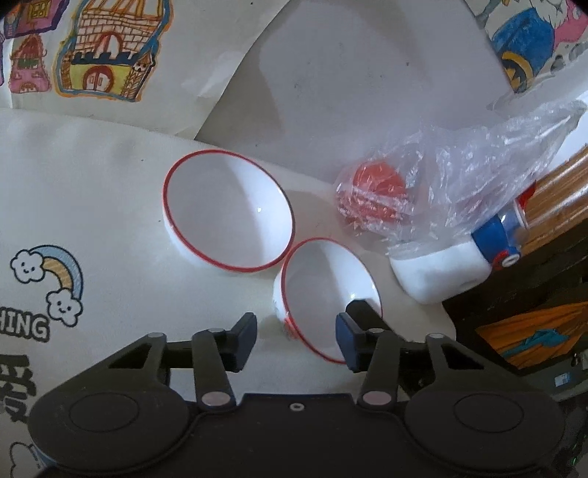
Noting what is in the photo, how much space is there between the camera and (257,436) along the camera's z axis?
0.046 m

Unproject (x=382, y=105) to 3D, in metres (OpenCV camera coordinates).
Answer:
(0.078, -0.136, 0.216)

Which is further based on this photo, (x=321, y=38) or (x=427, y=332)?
(x=427, y=332)

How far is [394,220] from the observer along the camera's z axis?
24.0cm

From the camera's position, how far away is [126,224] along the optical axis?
0.149 m

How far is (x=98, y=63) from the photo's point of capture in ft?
0.390

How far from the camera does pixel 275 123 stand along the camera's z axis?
0.222m

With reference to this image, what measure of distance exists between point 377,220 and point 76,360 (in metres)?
0.255

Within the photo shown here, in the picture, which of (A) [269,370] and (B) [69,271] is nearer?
(B) [69,271]

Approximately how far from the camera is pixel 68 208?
126 millimetres

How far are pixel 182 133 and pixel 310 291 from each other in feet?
0.548

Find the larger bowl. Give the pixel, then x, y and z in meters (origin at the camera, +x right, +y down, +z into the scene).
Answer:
(228, 210), at (-0.050, -0.032, 0.196)

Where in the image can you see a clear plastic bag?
(459, 177)

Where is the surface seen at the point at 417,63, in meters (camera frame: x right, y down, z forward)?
(0.102, -0.161, 0.175)

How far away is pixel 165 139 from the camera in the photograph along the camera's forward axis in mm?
191

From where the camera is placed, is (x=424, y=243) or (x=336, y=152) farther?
(x=336, y=152)

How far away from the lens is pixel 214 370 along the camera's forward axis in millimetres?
71

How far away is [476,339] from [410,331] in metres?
0.540

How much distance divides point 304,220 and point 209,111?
0.125 meters
